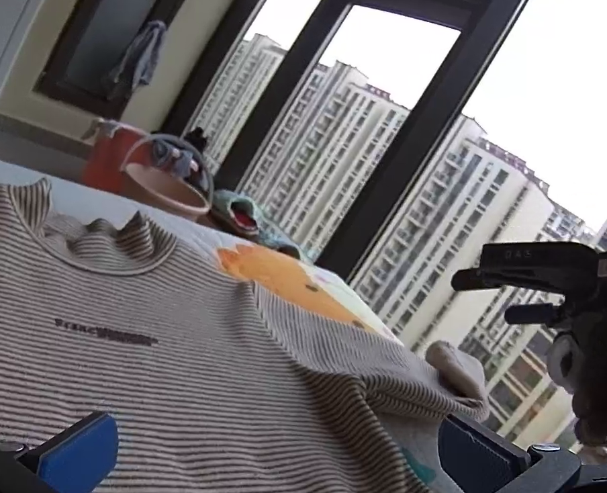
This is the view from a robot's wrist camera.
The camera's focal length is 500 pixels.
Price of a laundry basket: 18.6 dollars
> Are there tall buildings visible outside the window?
Yes, several tall buildings.
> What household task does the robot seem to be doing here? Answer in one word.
Folding
> What distance separates pixel 111,349 from the camera?
About 0.231 m from the camera.
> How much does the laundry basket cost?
The laundry basket costs 18.6 dollars.
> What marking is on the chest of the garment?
There is a short line of dark lettering across the chest.
> Taking pixel 137,283 as the reference, how far behind it is pixel 270,133 in depth?
I'd say 1.483 m.
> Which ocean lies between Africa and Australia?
The Indian Ocean lies between Africa and Australia.
> Distance from camera to the brown-and-cream striped sweater located at 86,334: does it exceed 0.4 m?
No.
